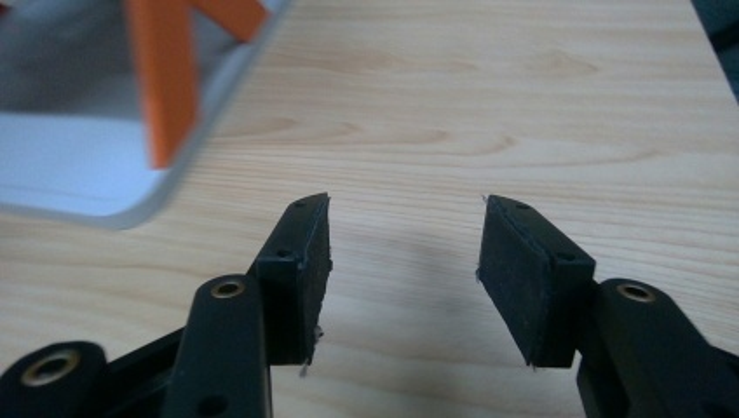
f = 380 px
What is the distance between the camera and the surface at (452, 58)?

In this image, the depth of the surface at (452, 58) is roughly 233 millimetres.

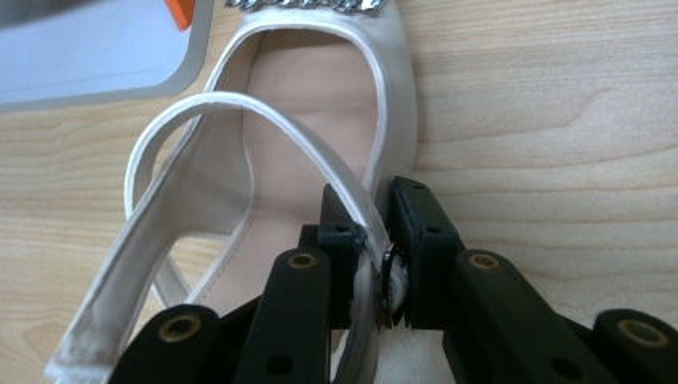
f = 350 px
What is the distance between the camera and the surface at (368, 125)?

In this image, the depth of the surface at (368, 125) is roughly 137 millimetres.

